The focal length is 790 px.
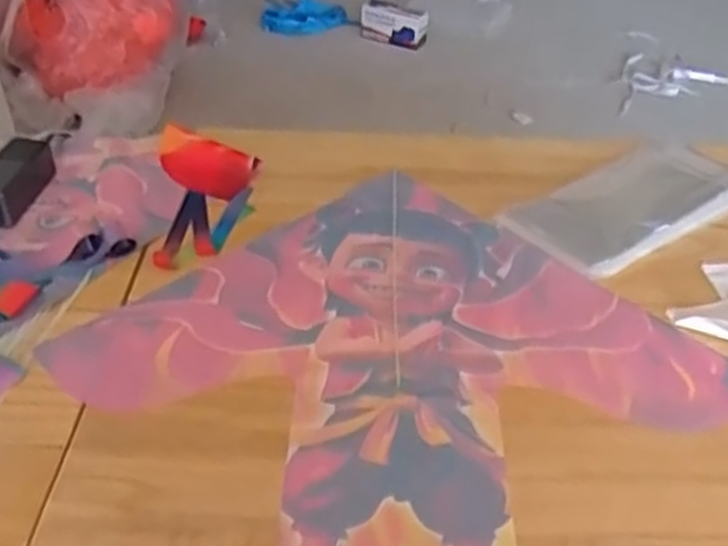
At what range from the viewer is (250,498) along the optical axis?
2.201 ft

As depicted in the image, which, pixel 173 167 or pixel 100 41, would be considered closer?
pixel 173 167

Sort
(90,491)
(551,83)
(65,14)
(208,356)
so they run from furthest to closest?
(551,83) > (65,14) > (208,356) > (90,491)

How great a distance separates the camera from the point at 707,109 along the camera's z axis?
2157 millimetres

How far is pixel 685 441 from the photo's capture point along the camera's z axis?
2.373 ft

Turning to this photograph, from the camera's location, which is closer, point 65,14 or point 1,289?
point 1,289

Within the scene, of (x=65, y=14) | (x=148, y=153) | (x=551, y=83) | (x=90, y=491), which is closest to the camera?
(x=90, y=491)

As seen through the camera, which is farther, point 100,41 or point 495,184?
point 100,41

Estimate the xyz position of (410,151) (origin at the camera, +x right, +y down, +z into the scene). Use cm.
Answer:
(6.2, -16.6, 109.5)

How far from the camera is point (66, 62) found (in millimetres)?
1997

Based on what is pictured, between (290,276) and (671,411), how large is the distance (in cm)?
42.0

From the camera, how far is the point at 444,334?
829 millimetres

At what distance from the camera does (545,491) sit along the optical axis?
684mm

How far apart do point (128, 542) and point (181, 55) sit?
183.4 cm

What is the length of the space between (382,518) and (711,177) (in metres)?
0.67

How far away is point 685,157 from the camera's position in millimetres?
1092

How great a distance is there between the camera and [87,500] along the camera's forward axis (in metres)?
0.67

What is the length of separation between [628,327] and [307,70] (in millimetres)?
1733

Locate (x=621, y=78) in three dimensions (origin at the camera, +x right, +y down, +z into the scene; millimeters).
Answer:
(727, -549, 2280)

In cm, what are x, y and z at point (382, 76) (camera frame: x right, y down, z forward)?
(5.3, -57.8, 235.8)

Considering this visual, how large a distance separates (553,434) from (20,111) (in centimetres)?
178.7

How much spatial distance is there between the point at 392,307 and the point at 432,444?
18.5cm

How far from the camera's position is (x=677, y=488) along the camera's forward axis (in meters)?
0.69
